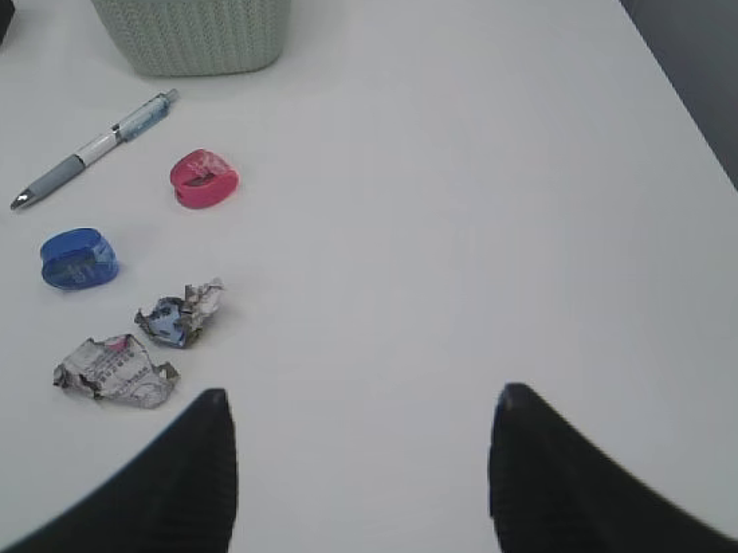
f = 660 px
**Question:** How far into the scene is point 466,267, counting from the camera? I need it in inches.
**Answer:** roughly 16.4in

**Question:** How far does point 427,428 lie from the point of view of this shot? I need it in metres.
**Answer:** roughly 0.355m

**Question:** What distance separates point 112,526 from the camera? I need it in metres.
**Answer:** roughly 0.075m

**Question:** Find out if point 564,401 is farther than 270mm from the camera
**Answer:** yes

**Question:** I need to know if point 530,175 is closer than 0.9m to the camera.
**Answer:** yes

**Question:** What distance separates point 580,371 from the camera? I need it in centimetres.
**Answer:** roughly 37.5cm

